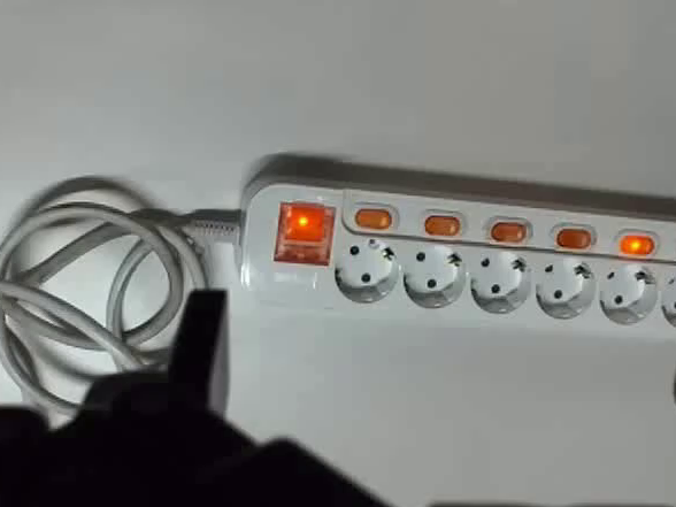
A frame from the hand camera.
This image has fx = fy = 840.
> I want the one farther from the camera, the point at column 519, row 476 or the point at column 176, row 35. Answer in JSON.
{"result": "point at column 519, row 476"}
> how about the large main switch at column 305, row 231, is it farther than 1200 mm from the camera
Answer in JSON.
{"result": false}
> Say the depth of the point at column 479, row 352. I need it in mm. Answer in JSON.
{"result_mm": 570}
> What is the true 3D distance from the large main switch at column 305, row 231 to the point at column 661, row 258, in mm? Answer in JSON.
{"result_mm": 228}
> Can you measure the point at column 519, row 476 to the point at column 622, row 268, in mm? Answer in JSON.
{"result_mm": 167}
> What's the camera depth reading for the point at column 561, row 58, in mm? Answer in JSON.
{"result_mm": 531}
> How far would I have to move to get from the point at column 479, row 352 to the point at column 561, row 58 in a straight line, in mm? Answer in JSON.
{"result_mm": 198}
